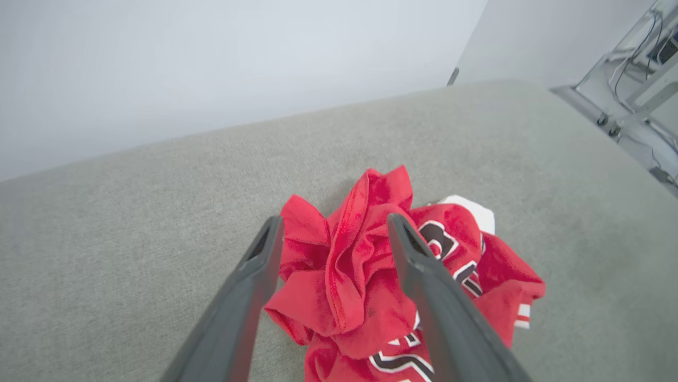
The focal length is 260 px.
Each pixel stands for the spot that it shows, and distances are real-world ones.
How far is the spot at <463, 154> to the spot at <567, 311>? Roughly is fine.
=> The real-world distance between the spot at <463, 154> and the spot at <567, 311> is approximately 0.22 metres.
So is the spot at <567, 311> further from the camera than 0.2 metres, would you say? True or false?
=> true
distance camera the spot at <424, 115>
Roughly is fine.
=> The camera is separated from the spot at <424, 115> by 0.42 metres.
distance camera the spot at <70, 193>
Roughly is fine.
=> The image puts the spot at <70, 193> at a depth of 0.28 metres.
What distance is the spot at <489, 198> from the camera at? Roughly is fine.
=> The spot at <489, 198> lies at roughly 0.32 metres from the camera.
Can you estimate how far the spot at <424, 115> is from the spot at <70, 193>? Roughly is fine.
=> Straight-line distance, the spot at <70, 193> to the spot at <424, 115>: 0.48 metres.
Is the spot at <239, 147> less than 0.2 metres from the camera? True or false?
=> false
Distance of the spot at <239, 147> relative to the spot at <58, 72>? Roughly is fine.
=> The straight-line distance between the spot at <58, 72> and the spot at <239, 147> is 0.24 metres.
